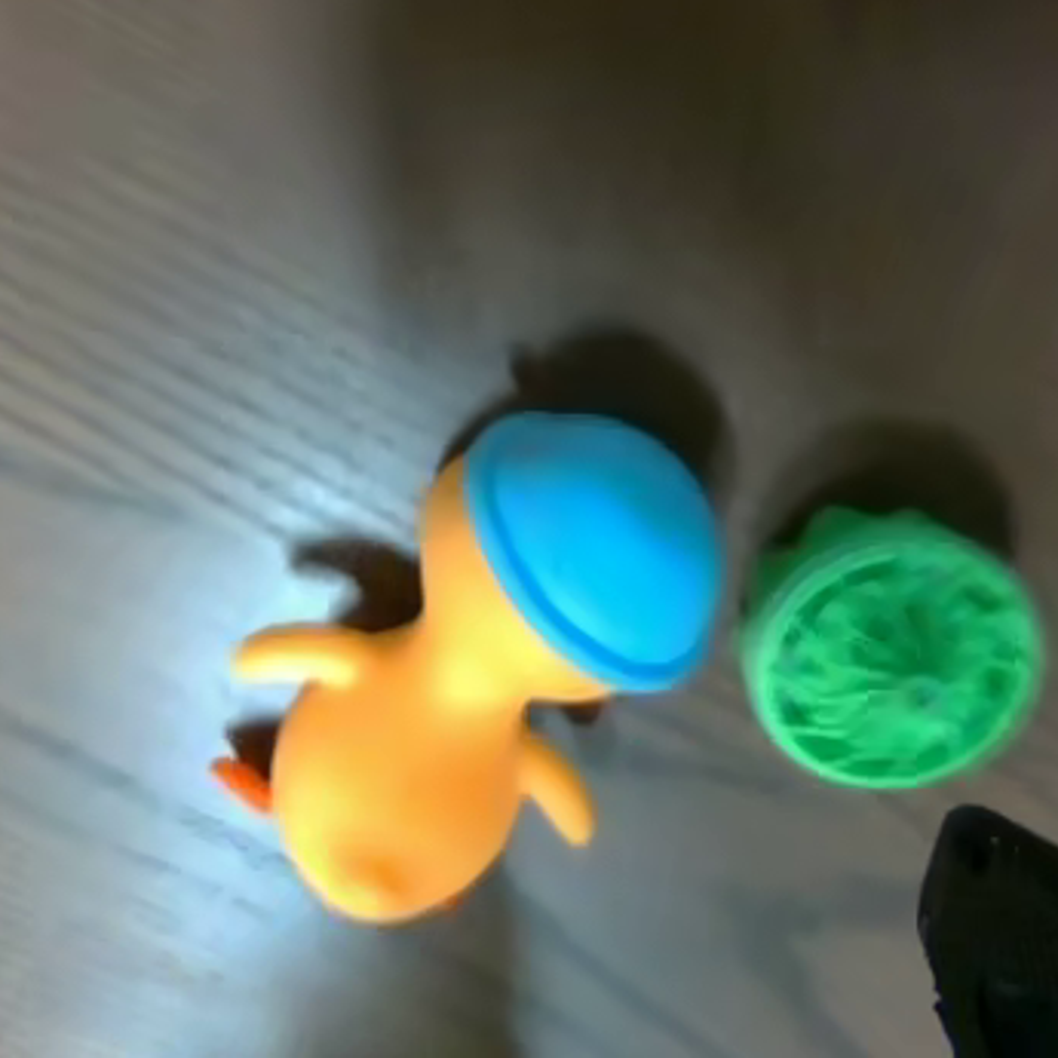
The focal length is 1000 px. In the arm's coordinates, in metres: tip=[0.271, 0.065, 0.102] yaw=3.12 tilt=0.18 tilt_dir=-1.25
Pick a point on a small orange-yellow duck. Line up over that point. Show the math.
Small orange-yellow duck: pixel (571, 571)
Spot straight below the gripper: (456, 581)
Gap right in the image ~ 0.019 m
Gap up in the image ~ 0.005 m
Image right, in the arm's axes = (cos(yaw), sin(yaw)) = (cos(3.12), sin(3.12)) = (-1.000, 0.022)
Image up, in the arm's axes = (-sin(yaw), cos(yaw)) = (-0.022, -1.000)
Move = gap right * image right + gap up * image up = 0.019 * (-1.000, 0.022) + 0.005 * (-0.022, -1.000) = (-0.019, -0.005) m
New position = tip + move = (0.271, 0.065) + (-0.019, -0.005) = (0.252, 0.060) m
Length of the move = sqrt((-0.019)**2 + (-0.005)**2) = 0.01965 m
Lined up before the move (within 0.02 m)? 0.01965 < 0.02, so yes
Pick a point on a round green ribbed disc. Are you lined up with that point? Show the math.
Round green ribbed disc: pixel (893, 657)
Spot straight below the gripper: (456, 581)
Gap right in the image ~ 0.079 m
Gap up in the image ~ -0.016 m
Image right, in the arm's axes = (cos(yaw), sin(yaw)) = (cos(3.12), sin(3.12)) = (-1.000, 0.022)
Image up, in the arm's axes = (-sin(yaw), cos(yaw)) = (-0.022, -1.000)
Move = gap right * image right + gap up * image up = 0.079 * (-1.000, 0.022) + (-0.016) * (-0.022, -1.000) = (-0.079, 0.018) m
New position = tip + move = (0.271, 0.065) + (-0.079, 0.018) = (0.192, 0.083) m
Length of the move = sqrt((-0.079)**2 + 0.018**2) = 0.081 m
Lined up (within 0.02 m)? 0.081 >= 0.02, so no
